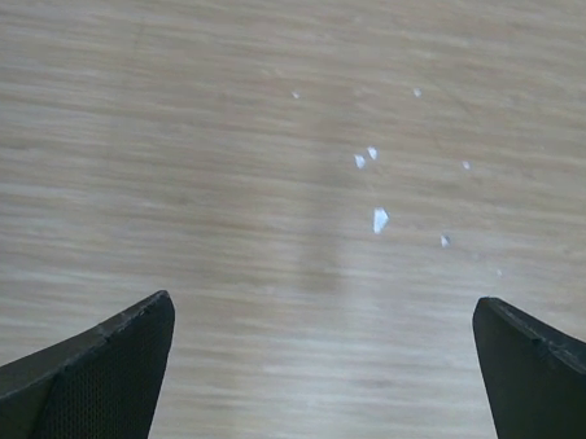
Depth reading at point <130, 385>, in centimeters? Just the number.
11.8
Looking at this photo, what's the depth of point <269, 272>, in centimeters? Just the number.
33.1
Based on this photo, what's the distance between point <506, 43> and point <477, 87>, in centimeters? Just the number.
3.8
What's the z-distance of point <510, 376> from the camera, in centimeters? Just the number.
11.7
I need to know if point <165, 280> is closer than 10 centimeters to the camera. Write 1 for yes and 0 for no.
0
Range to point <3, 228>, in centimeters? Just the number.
32.5
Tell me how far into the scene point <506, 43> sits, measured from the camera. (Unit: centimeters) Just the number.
34.6
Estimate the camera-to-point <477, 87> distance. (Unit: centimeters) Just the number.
34.4
